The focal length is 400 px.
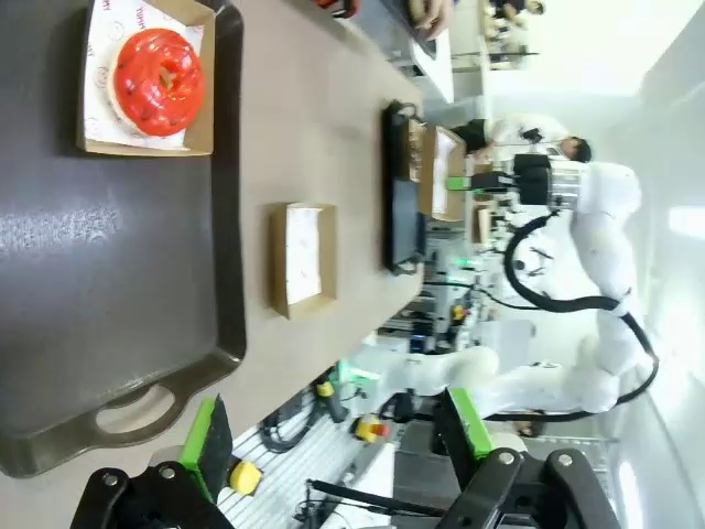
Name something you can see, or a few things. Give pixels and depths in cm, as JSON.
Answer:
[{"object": "red donut", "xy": [160, 81], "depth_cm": 27.0}]

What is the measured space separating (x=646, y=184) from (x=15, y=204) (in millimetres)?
4730

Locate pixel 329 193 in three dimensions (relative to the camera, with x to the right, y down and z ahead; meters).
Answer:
(-0.025, -0.130, 0.648)

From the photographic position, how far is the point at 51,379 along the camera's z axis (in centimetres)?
23.5

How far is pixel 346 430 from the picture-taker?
1.119 meters

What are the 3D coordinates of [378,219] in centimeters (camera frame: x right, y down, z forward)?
(7.1, -11.2, 84.0)

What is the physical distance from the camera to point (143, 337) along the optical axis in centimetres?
32.2

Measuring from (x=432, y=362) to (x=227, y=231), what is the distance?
80.6 centimetres

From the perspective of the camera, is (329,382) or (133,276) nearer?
(133,276)

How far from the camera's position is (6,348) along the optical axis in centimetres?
20.1

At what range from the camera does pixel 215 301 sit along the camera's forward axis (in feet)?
1.335

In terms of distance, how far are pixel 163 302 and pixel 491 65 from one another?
15.479 ft

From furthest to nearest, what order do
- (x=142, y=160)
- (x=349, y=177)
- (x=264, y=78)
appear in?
(x=349, y=177) > (x=264, y=78) > (x=142, y=160)

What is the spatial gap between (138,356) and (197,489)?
278mm

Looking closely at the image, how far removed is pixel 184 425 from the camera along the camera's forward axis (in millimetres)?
363

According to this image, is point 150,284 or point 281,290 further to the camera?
point 281,290

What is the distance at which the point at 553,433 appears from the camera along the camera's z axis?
391.5 cm

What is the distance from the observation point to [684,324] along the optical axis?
2.391m
